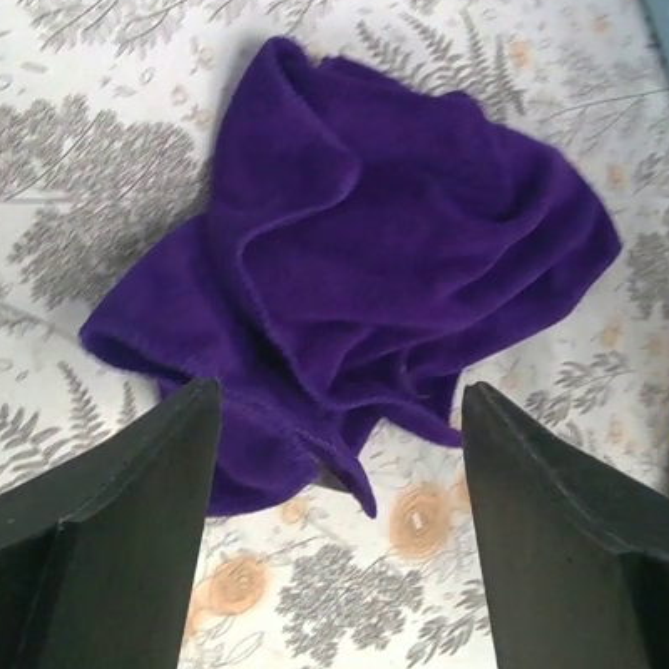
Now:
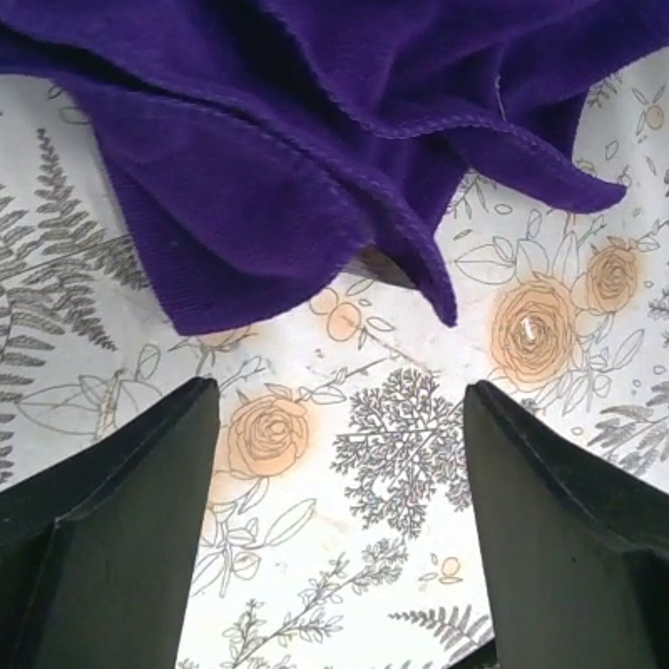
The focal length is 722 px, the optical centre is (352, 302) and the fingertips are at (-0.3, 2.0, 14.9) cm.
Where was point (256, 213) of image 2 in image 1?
[253, 452]
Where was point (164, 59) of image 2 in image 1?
[220, 373]
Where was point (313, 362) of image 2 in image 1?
[272, 536]
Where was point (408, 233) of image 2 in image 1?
[344, 464]
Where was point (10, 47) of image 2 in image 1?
[141, 364]
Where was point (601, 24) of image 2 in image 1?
[471, 333]
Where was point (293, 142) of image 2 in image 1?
[280, 418]
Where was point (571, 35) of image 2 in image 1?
[450, 341]
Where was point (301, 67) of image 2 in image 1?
[289, 372]
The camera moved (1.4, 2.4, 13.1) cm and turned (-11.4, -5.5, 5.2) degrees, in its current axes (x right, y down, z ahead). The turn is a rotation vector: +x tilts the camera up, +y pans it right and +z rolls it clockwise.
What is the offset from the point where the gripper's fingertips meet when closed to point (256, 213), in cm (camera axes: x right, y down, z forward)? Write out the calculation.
In image 1: (253, 452)
Lens distortion: small
Corrected for the turn = (253, 452) rotated by (11.4, 5.5, -5.2) degrees = (332, 311)
Parallax in y = 311 - 213 = 98 px
Pixels from centre = 311 - 302 = 9 px
Depth = (focal length · move down - pixels from centre · move ahead) / parallax = (722 · 2.4 - 9 · 13.1) / 98 = (1732.8 - 117.9) / 98 = 1614.9 / 98 = 16.5 cm
Right of the camera = (x - centre x) · depth / focal length = (256 - 352) · 16.5 / 722 = -2.2 cm
Down from the camera = (y - centre y) · depth / focal length = (213 - 302) · 16.5 / 722 = -2.0 cm
Offset = (right, down, depth) - fingertips = (-2.2, -2.0, 16.5) - (-0.3, 2.0, 14.9) = (-1.9, -4.0, 1.6) cm
Between the fingers? no
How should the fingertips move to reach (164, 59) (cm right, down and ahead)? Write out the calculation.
In image 1: (220, 373)
Lens distortion: small
Corrected for the turn = (220, 373) rotated by (11.4, 5.5, -5.2) degrees = (291, 237)
Parallax in y = 237 - 59 = 178 px
Pixels from centre = 237 - 302 = -65 px
Depth = (focal length · move down - pixels from centre · move ahead) / parallax = (722 · 2.4 - (-65) · 13.1) / 178 = (1732.8 - (-851.5)) / 178 = 2584.3 / 178 = 14.5 cm
Right of the camera = (x - centre x) · depth / focal length = (164 - 352) · 14.5 / 722 = -3.8 cm
Down from the camera = (y - centre y) · depth / focal length = (59 - 302) · 14.5 / 722 = -4.9 cm
Offset = (right, down, depth) - fingertips = (-3.8, -4.9, 14.5) - (-0.3, 2.0, 14.9) = (-3.5, -6.9, -0.4) cm
Between the fingers? no
